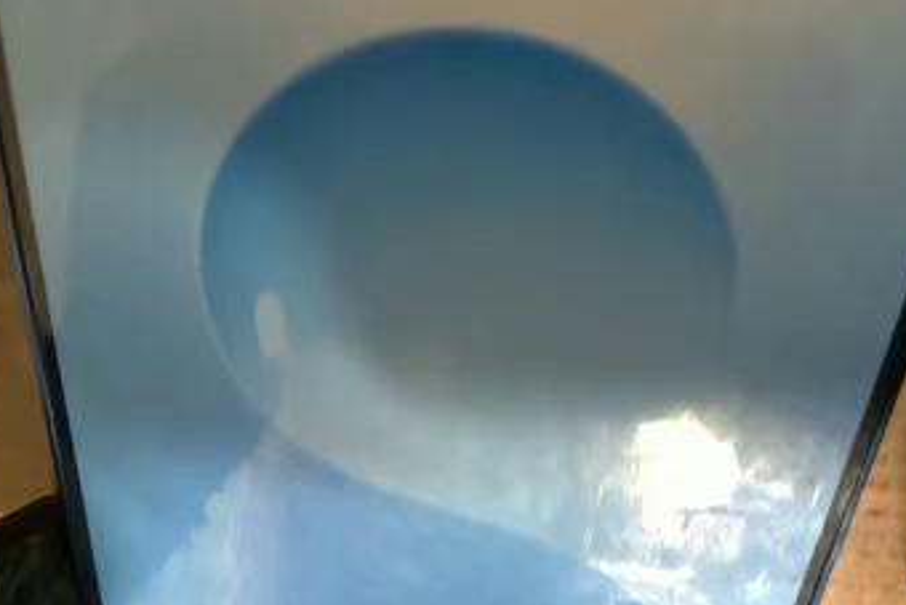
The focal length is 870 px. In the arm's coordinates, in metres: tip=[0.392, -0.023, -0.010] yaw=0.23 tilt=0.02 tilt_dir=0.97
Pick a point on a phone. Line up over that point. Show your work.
Phone: pixel (499, 51)
Going straight down, the gripper lands at: (512, 544)
Gap right in the picture ~ -0.002 m
Gap up in the picture ~ 0.055 m
Picture right, in the arm's axes = (cos(yaw), sin(yaw)) = (cos(0.23), sin(0.23)) = (0.974, 0.228)
Picture up, in the arm's axes = (-sin(yaw), cos(yaw)) = (-0.228, 0.974)
Move = gap right * picture right + gap up * picture up = -0.002 * (0.974, 0.228) + 0.055 * (-0.228, 0.974) = (-0.014, 0.053) m
Target = tip + move = (0.392, -0.023) + (-0.014, 0.053) = (0.378, 0.030) m
Length of the move = sqrt((-0.014)**2 + 0.053**2) = 0.055 m
Lined up before moving (within 0.02 m)? 0.055 >= 0.02, so no
